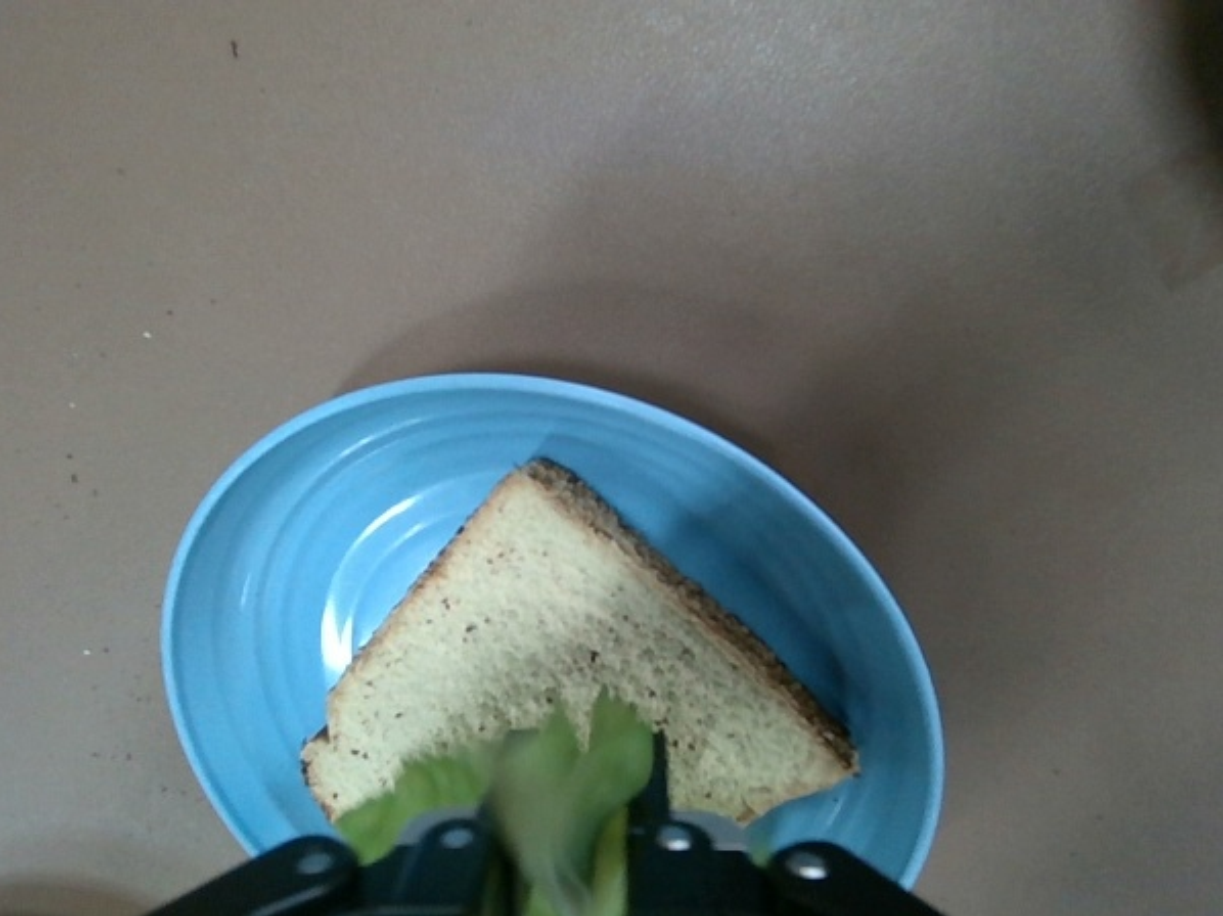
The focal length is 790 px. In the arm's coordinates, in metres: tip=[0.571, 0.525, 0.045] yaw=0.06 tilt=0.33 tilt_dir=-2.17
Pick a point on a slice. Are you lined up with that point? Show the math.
Slice: at (575, 632)
Spot straight below the gripper: (617, 704)
Error right in the image: about -0.011 m
Error up in the image: about 0.017 m
Image right, in the arm's axes = (cos(yaw), sin(yaw)) = (cos(0.06), sin(0.06)) = (0.998, 0.060)
Image up, in the arm's axes = (-sin(yaw), cos(yaw)) = (-0.060, 0.998)
Move = error right * image right + error up * image up = -0.011 * (0.998, 0.060) + 0.017 * (-0.060, 0.998) = (-0.012, 0.016) m
New position = tip + move = (0.571, 0.525) + (-0.012, 0.016) = (0.559, 0.541) m
Length of the move = sqrt((-0.012)^2 + 0.016^2) = 0.02000 m
Lined up (within 0.02 m)? 0.02000 >= 0.02, so no
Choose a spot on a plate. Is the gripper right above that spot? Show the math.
Plate: at (248, 612)
Spot straight below the gripper: (617, 704)
Error right in the image: about -0.098 m
Error up in the image: about 0.014 m
Image right, in the arm's axes = (cos(yaw), sin(yaw)) = (cos(0.06), sin(0.06)) = (0.998, 0.060)
Image up, in the arm's axes = (-sin(yaw), cos(yaw)) = (-0.060, 0.998)
Move = error right * image right + error up * image up = -0.098 * (0.998, 0.060) + 0.014 * (-0.060, 0.998) = (-0.099, 0.008) m
New position = tip + move = (0.571, 0.525) + (-0.099, 0.008) = (0.472, 0.533) m
Length of the move = sqrt((-0.099)^2 + 0.008^2) = 0.099 m
Lined up (within 0.02 m)? 0.099 >= 0.02, so no
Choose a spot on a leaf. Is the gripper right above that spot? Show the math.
Leaf: at (563, 788)
Spot straight below the gripper: (617, 704)
Error right in the image: about 0.001 m
Error up in the image: about 0.018 m (as if seen from straight overhead; perspective puts the point's pixel below the landing spot)
Image right, in the arm's axes = (cos(yaw), sin(yaw)) = (cos(0.06), sin(0.06)) = (0.998, 0.060)
Image up, in the arm's axes = (-sin(yaw), cos(yaw)) = (-0.060, 0.998)
Move = error right * image right + error up * image up = 0.001 * (0.998, 0.060) + 0.018 * (-0.060, 0.998) = (0.000, 0.018) m
New position = tip + move = (0.571, 0.525) + (0.000, 0.018) = (0.571, 0.543) m
Length of the move = sqrt(0.000^2 + 0.018^2) = 0.018 m
Lined up (within 0.02 m)? 0.018 < 0.02, so yes
